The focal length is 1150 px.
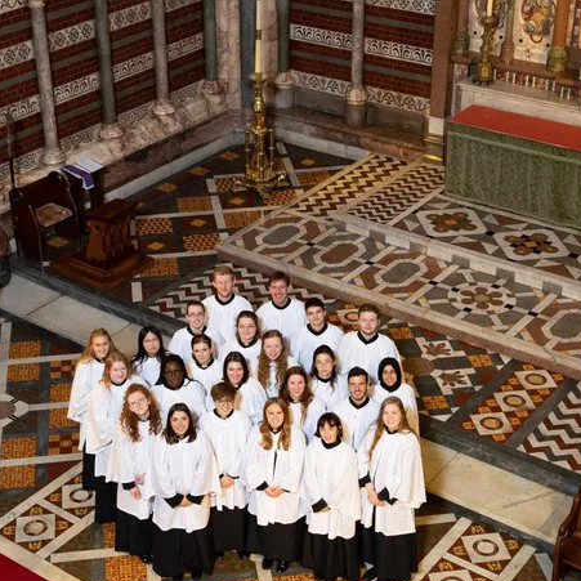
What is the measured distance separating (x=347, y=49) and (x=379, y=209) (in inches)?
113

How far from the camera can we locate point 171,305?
41.1 feet

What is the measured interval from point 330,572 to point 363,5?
8783mm

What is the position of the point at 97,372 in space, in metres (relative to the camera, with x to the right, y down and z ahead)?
(-1.55, 0.66, 9.23)

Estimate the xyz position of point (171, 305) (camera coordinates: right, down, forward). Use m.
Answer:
(-1.29, 0.17, 12.51)

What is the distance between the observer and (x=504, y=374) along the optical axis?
11312 millimetres

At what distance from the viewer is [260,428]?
8266 millimetres

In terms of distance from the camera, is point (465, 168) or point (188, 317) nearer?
point (188, 317)

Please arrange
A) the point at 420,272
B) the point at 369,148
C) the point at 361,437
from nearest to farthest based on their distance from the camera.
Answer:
the point at 361,437, the point at 420,272, the point at 369,148

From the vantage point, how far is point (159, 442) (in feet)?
27.2

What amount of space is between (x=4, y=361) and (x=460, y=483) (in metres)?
4.80

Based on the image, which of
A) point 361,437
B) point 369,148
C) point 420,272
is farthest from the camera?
point 369,148

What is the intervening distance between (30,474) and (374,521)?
3246mm

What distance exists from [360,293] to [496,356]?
5.56 feet

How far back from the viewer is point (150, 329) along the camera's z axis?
9.29m

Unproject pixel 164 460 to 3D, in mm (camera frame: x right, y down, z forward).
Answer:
(-910, 1226, 8302)

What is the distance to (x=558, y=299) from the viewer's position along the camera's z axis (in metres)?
12.3

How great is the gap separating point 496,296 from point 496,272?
1.58 feet

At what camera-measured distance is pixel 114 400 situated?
894 cm

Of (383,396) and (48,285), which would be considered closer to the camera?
(383,396)

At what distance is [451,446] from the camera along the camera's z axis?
407 inches

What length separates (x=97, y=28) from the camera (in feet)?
45.7

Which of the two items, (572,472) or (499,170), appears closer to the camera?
(572,472)
